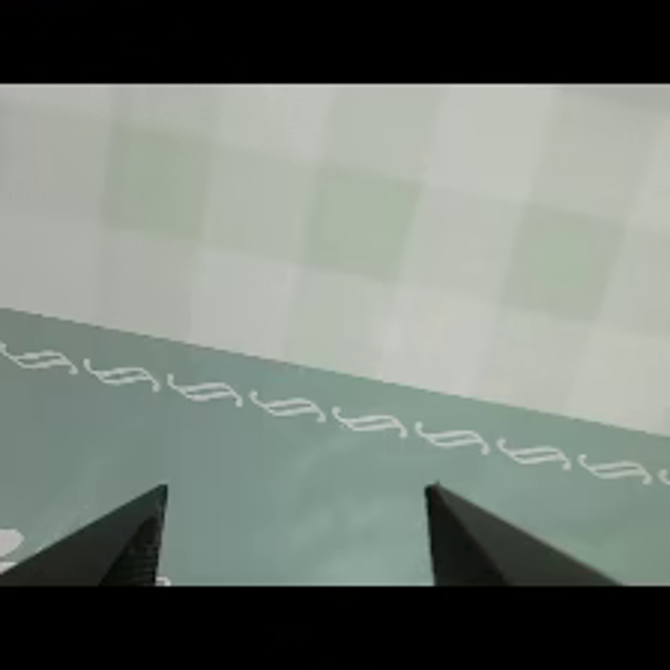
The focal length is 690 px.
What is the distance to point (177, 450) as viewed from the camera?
11.35 inches

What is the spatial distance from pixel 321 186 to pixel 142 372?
103 mm

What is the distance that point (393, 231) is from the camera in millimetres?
263

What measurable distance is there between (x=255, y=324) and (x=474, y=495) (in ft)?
0.389

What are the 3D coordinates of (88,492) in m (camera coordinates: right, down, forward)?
(-0.087, 0.051, 0.294)

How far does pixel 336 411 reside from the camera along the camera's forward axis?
0.929ft

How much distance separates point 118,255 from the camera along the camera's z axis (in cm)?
26.8

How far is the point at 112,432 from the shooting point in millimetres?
286

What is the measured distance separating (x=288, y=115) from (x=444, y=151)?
59mm

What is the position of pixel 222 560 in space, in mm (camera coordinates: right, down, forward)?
(-30, 83, 302)

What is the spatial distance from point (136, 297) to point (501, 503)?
17.6 centimetres

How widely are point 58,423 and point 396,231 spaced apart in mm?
158

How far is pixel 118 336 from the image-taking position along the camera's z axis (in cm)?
27.6

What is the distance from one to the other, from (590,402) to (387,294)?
0.314 ft

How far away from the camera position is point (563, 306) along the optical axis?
0.270 meters

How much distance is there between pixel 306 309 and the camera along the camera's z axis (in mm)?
273

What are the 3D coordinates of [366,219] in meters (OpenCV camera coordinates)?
(0.029, -0.059, 0.262)

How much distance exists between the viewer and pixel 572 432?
28.5 centimetres
